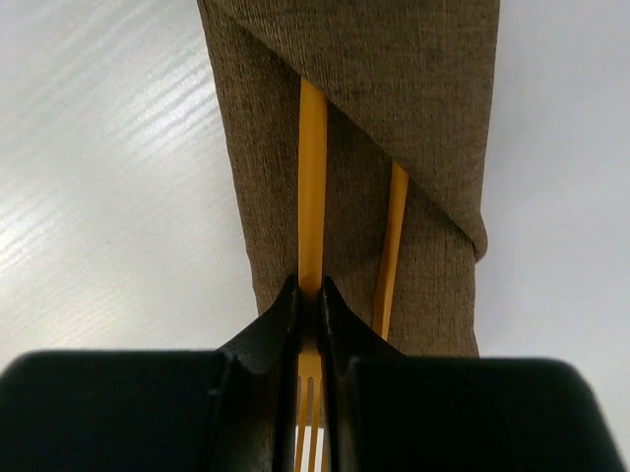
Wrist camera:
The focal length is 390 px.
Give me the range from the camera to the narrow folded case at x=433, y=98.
around 11.9cm
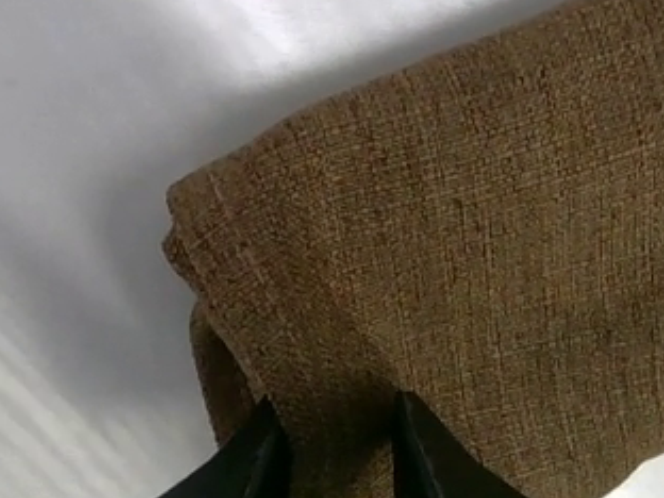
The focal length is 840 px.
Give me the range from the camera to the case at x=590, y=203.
around 13.8cm
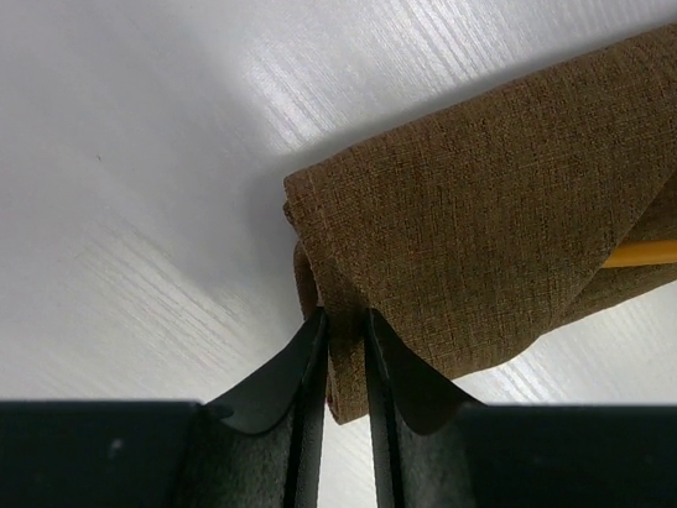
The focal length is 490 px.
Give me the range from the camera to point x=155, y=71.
around 13.3cm
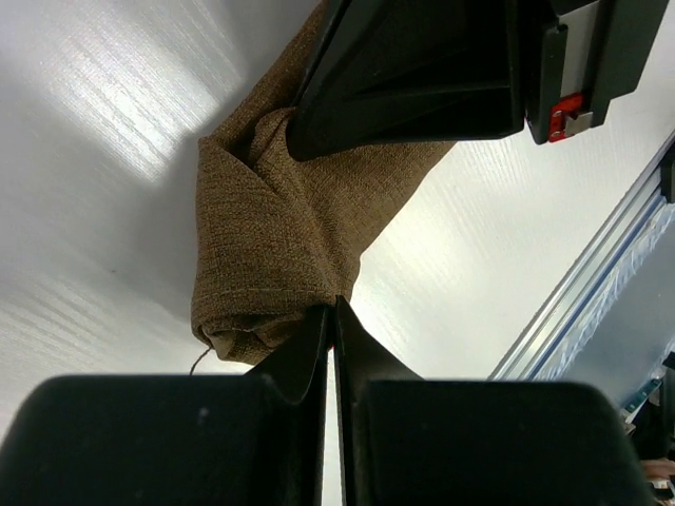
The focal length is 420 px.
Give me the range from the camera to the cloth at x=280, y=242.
around 13.7cm
